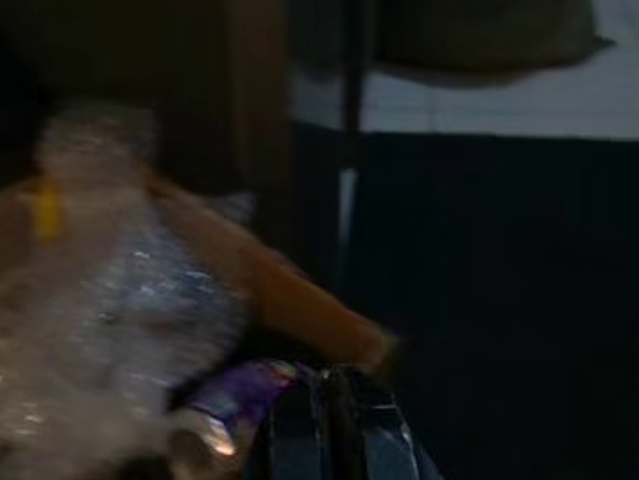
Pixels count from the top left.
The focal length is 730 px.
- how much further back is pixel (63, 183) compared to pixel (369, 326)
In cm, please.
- 8.3cm behind.
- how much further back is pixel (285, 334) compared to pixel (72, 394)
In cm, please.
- 7.9cm behind.
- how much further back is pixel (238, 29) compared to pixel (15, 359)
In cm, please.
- 20.4cm behind.
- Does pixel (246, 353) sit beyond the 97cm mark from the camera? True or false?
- False.
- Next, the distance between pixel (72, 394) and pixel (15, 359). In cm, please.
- It's about 4.8cm.
